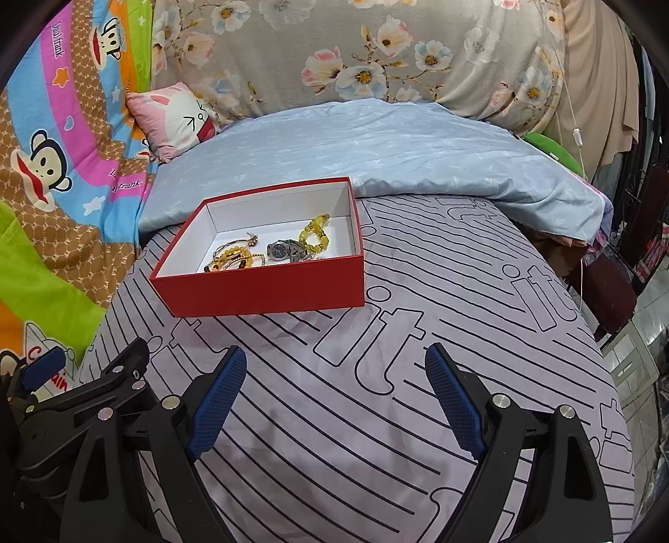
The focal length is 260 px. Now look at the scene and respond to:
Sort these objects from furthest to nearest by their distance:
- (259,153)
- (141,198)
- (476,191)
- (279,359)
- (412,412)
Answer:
(259,153), (141,198), (476,191), (279,359), (412,412)

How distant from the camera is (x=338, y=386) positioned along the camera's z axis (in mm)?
205

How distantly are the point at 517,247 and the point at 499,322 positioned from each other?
0.504 feet

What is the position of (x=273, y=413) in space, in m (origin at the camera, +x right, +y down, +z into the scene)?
(-0.052, 0.110, 0.191)

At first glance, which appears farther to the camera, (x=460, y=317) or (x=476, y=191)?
(x=476, y=191)

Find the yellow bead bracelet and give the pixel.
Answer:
[315, 235]

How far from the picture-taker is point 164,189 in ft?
1.66

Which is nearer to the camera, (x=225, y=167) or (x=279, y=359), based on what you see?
(x=279, y=359)

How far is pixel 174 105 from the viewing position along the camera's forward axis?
0.66m

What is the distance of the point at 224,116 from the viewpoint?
0.93m

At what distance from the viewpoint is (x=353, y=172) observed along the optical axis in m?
0.42

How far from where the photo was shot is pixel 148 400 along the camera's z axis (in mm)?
79

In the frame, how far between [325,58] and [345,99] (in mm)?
223

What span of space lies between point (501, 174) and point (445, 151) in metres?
0.15

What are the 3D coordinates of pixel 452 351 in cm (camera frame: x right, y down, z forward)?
(10.6, 6.4, 21.4)

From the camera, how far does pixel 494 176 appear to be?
1.362 ft

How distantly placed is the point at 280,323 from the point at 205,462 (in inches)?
6.19

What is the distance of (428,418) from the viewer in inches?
6.90

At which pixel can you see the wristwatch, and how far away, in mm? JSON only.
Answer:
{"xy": [282, 249], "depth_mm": 321}
